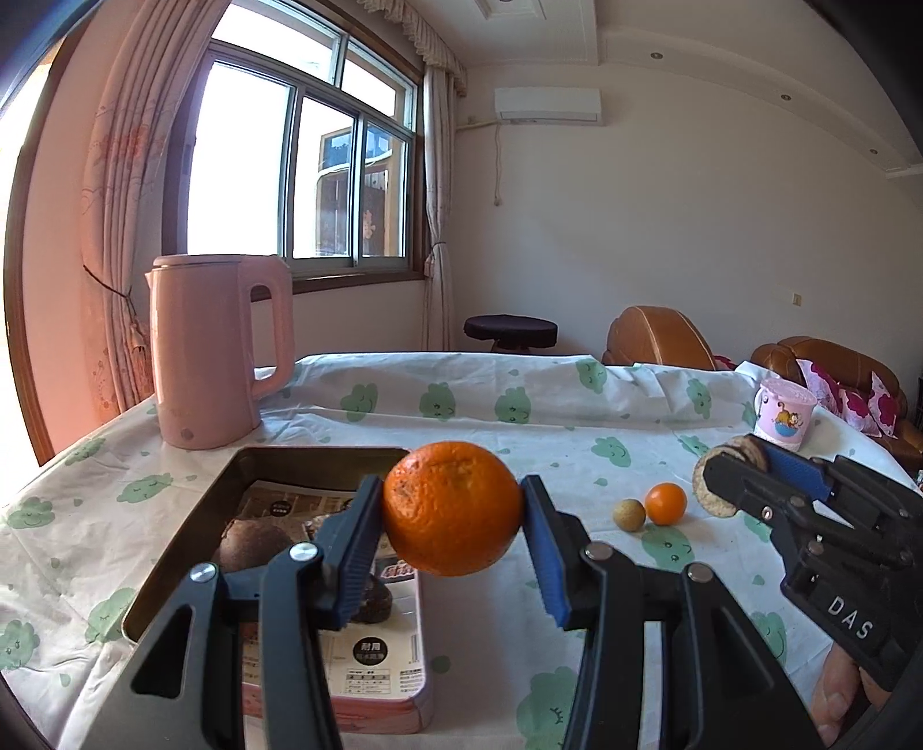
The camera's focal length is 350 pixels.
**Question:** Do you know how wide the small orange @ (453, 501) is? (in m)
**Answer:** About 0.044 metres.

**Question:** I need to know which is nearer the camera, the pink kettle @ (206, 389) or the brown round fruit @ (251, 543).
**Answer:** The brown round fruit.

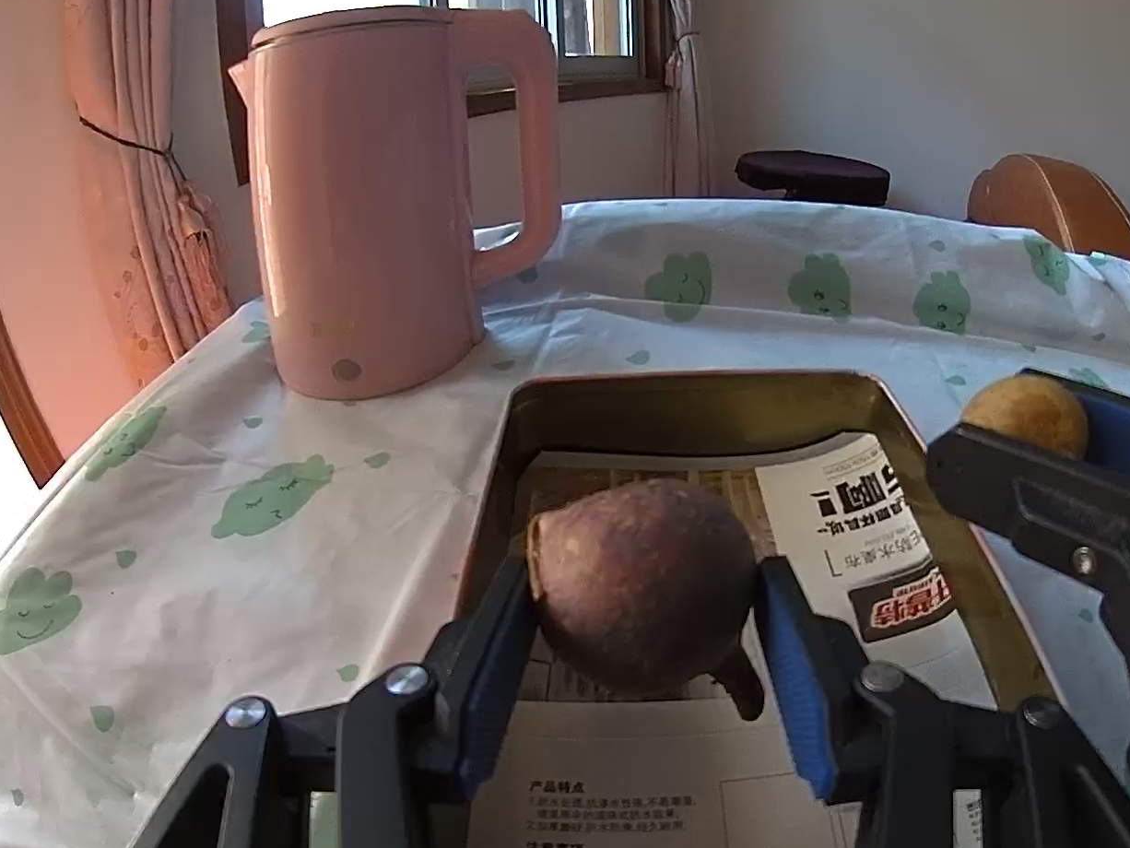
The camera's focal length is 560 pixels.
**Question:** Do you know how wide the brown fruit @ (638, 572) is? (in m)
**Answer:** About 0.042 metres.

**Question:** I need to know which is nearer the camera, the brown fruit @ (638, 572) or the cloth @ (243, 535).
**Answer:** The brown fruit.

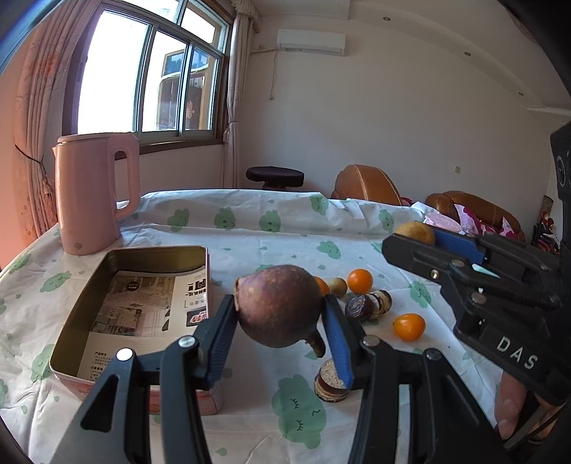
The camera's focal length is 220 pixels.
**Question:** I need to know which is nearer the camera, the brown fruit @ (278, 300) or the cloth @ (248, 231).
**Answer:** The brown fruit.

